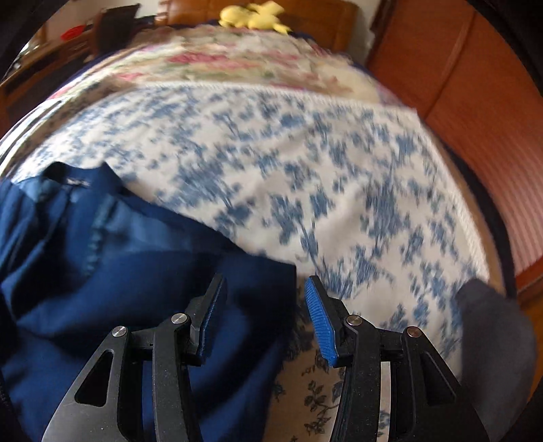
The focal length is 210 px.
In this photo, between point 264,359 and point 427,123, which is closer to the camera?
point 264,359

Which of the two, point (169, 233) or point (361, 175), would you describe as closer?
point (169, 233)

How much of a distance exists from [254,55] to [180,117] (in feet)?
2.019

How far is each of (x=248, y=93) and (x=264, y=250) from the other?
33.6 cm

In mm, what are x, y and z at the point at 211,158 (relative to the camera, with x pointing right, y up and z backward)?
(-66, 82, -241)

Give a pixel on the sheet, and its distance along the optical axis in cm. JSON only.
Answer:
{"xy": [339, 190], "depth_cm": 23.9}

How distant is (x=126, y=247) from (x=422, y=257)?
31.3 centimetres

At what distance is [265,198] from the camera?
21.7 centimetres

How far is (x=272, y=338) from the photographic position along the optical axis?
0.413 ft

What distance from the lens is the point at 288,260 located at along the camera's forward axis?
185mm

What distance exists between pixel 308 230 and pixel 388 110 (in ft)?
1.320

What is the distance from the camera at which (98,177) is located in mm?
160

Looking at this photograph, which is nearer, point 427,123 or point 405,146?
point 405,146

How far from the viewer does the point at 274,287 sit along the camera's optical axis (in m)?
0.142

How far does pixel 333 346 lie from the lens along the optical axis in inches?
2.59

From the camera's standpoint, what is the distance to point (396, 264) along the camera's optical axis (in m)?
0.198

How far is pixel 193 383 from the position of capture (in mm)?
92

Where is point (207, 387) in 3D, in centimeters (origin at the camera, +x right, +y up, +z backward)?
(-3.5, -9.6, -9.4)
